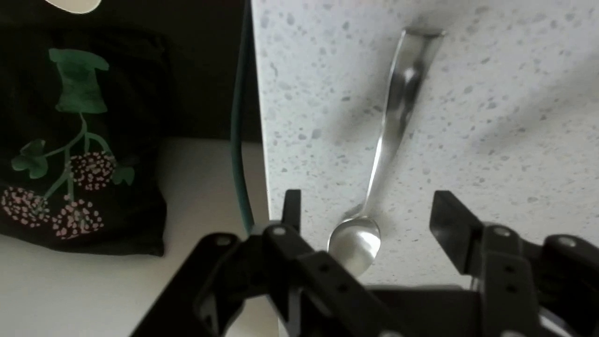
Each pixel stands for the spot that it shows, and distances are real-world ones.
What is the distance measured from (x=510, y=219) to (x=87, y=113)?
0.538 metres

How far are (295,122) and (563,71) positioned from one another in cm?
10.4

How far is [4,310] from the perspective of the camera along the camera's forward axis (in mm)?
502

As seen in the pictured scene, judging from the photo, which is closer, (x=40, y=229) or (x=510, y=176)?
(x=510, y=176)

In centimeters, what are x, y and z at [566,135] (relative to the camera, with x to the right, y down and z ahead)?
(11.8, -1.5, 15.3)

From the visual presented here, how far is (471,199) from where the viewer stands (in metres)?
0.193

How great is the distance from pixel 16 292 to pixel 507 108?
671 mm

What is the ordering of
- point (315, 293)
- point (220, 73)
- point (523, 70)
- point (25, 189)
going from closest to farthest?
point (315, 293) → point (523, 70) → point (25, 189) → point (220, 73)

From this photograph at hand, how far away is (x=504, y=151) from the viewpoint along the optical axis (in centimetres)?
16.2

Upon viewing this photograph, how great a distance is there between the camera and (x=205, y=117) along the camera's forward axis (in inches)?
26.03

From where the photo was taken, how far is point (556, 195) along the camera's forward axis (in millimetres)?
187

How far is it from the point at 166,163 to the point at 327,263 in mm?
647

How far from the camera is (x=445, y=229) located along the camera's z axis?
0.501ft

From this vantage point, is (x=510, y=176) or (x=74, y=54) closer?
(x=510, y=176)

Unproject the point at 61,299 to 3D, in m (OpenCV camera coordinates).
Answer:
(-0.362, 0.195, 0.517)

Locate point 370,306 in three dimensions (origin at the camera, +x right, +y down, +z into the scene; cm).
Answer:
(1.5, 3.1, 7.7)

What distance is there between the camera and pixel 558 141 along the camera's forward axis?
0.156 meters

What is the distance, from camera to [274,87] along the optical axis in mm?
139

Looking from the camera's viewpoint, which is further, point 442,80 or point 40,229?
point 40,229

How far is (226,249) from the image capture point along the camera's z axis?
4.31 inches

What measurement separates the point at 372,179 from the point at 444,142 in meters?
0.037

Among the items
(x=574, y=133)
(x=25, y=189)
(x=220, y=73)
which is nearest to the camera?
(x=574, y=133)

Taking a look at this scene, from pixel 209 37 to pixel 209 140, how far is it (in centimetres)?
24.1
